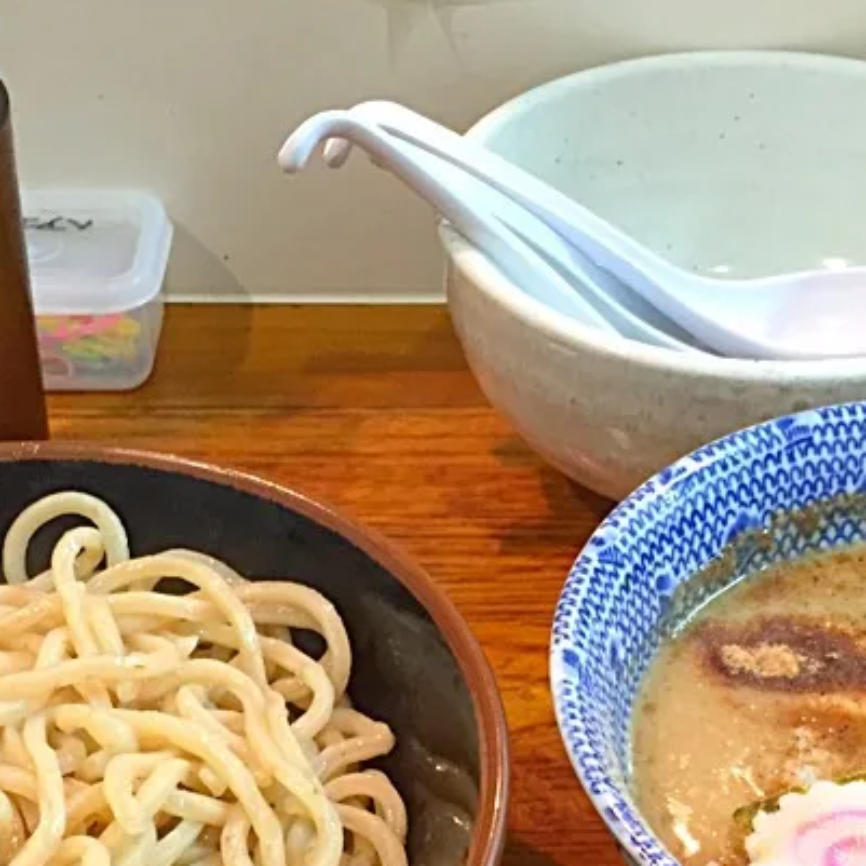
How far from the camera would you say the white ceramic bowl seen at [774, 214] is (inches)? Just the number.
24.5

